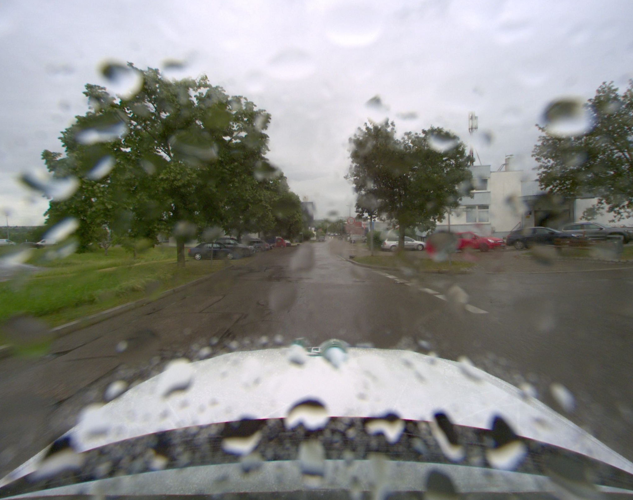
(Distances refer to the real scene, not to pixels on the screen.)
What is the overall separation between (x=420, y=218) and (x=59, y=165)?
15.1 metres

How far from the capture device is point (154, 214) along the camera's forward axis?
10982 mm

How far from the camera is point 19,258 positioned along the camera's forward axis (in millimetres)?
53947

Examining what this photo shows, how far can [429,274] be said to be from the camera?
1131 cm

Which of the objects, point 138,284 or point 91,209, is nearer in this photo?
point 138,284

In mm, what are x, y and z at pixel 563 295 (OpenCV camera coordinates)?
(5507, 985, 6874)

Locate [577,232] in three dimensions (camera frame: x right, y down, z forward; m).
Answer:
(16.20, -1.09, 18.91)

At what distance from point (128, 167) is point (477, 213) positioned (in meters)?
31.6

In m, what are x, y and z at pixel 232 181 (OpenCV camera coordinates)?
(-3.75, -3.06, 13.42)

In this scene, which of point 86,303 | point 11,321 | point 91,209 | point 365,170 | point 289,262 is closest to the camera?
point 11,321

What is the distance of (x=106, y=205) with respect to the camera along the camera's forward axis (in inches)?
395

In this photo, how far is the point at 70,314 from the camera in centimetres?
591

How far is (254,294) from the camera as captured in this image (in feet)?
26.2

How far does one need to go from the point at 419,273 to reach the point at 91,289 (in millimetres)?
10813

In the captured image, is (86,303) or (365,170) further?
(365,170)

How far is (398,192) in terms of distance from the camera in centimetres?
1761

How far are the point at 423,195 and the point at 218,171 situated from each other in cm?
939

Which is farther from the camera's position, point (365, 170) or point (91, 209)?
point (365, 170)

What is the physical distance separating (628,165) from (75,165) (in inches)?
956

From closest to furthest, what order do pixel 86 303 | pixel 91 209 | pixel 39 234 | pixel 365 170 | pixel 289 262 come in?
pixel 86 303 → pixel 91 209 → pixel 365 170 → pixel 289 262 → pixel 39 234

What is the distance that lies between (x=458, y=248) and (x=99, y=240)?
21819mm

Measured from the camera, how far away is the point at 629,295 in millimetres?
6670

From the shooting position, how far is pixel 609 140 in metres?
14.7
